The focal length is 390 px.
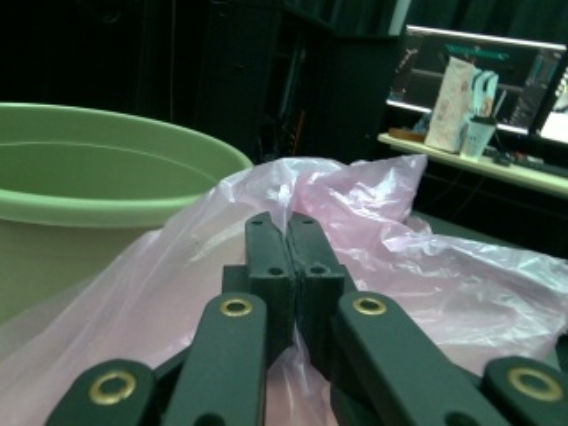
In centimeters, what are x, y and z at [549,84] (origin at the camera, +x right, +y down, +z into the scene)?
(100.1, -49.0, 156.4)

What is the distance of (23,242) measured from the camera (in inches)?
6.19

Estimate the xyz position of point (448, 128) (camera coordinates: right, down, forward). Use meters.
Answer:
(0.580, -0.301, 1.437)

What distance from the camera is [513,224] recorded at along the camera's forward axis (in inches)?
71.61

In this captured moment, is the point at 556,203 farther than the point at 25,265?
Yes

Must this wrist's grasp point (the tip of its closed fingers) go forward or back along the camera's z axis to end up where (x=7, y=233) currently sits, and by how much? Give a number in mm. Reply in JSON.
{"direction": "forward", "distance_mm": 41}

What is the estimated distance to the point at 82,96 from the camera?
1374mm

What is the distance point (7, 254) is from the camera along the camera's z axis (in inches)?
6.28

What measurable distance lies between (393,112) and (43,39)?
1415mm

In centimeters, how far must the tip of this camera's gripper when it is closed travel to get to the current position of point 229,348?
5.7

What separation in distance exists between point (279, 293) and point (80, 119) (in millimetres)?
311

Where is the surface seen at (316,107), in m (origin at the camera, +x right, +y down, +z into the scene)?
(0.163, -0.542, 2.006)

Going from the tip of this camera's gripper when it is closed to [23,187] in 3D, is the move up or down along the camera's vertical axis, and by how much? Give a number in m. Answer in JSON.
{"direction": "up", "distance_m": 0.027}

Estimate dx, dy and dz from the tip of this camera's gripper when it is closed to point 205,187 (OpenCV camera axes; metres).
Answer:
(-0.065, -0.028, 0.208)

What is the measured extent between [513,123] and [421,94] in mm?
370

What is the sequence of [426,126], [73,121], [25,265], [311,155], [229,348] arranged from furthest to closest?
[311,155] > [426,126] > [73,121] > [25,265] > [229,348]

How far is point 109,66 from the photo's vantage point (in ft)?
4.58

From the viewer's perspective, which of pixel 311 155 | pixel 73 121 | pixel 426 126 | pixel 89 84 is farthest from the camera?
pixel 311 155

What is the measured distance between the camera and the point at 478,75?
1.39 metres

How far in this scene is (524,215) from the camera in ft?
5.86

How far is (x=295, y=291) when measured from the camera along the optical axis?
81 millimetres

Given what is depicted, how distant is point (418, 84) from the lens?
171.9 cm

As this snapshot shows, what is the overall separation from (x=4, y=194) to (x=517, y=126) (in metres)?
1.84

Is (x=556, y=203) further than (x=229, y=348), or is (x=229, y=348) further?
(x=556, y=203)

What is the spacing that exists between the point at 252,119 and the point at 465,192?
1063 millimetres

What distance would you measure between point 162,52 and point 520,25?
1494 millimetres
